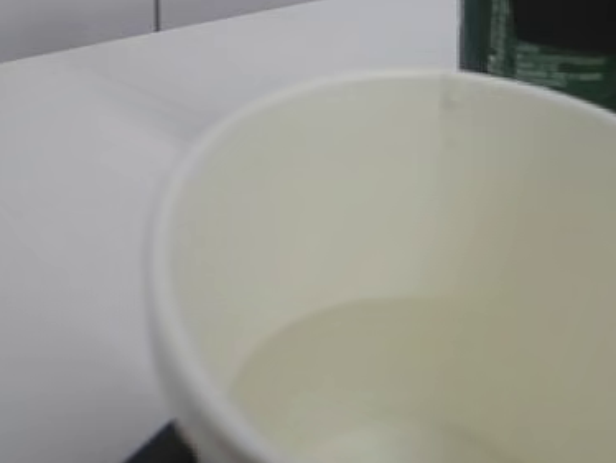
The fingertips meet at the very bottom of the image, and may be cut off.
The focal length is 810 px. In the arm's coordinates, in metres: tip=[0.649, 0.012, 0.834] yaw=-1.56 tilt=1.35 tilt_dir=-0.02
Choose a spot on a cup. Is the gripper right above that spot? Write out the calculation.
Cup: at (462, 360)
Spot straight below the gripper: below the image
Offset right in the image ~ 0.006 m
Offset up in the image ~ 0.021 m
Image right, in the arm's axes = (cos(yaw), sin(yaw)) = (cos(-1.56), sin(-1.56)) = (0.011, -1.000)
Image up, in the arm's axes = (-sin(yaw), cos(yaw)) = (1.000, 0.011)
Move = offset right * image right + offset up * image up = 0.006 * (0.011, -1.000) + 0.021 * (1.000, 0.011) = (0.021, -0.006) m
New position = tip + move = (0.649, 0.012) + (0.021, -0.006) = (0.670, 0.006) m
Distance to move = sqrt(0.021**2 + (-0.006)**2) = 0.022 m
Lined up (within 0.02 m)? 0.022 >= 0.02, so no
